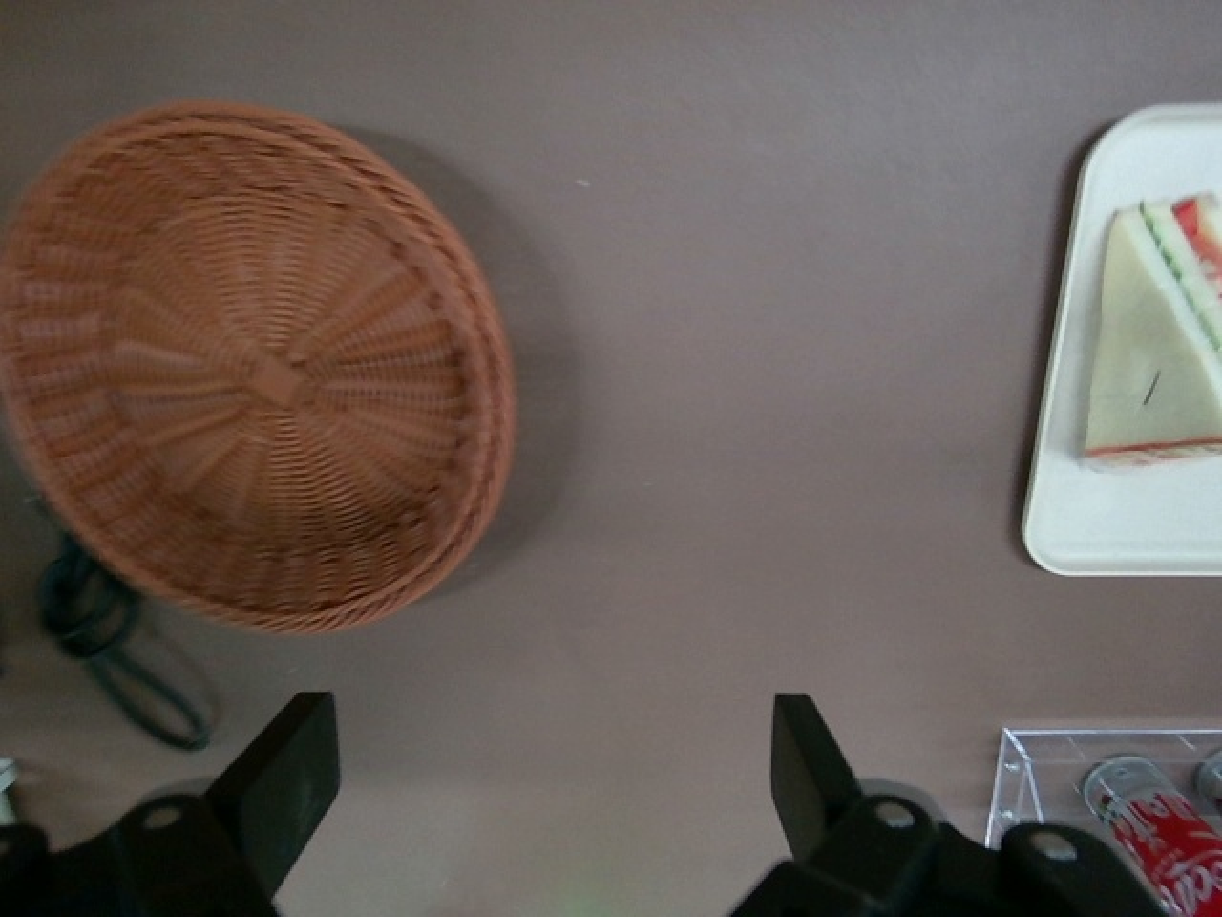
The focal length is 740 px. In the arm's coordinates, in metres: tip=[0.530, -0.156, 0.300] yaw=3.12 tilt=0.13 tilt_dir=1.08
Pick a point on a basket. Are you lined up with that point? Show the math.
Basket: at (256, 373)
Spot straight below the gripper: (622, 414)
Error right in the picture: about -0.218 m
Error up in the picture: about 0.028 m
Picture right, in the arm's axes = (cos(yaw), sin(yaw)) = (cos(3.12), sin(3.12)) = (-1.000, 0.022)
Picture up, in the arm's axes = (-sin(yaw), cos(yaw)) = (-0.022, -1.000)
Move = error right * picture right + error up * picture up = -0.218 * (-1.000, 0.022) + 0.028 * (-0.022, -1.000) = (0.217, -0.033) m
New position = tip + move = (0.530, -0.156) + (0.217, -0.033) = (0.747, -0.189) m
Length of the move = sqrt(0.217^2 + (-0.033)^2) = 0.219 m
Lined up (within 0.02 m)? 0.219 >= 0.02, so no
